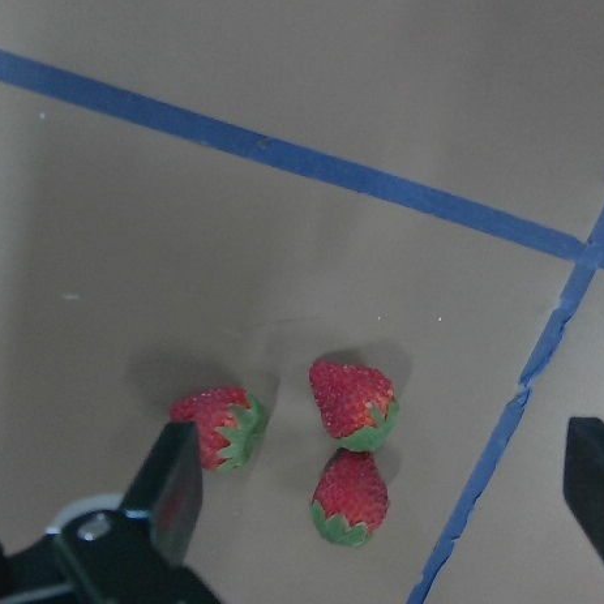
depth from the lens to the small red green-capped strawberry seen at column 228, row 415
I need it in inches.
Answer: About 8.8 in
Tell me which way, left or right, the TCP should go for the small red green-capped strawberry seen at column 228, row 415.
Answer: Left
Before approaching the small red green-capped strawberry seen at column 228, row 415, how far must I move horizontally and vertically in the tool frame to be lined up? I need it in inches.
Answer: Left: 2.1 in / down: 0.8 in
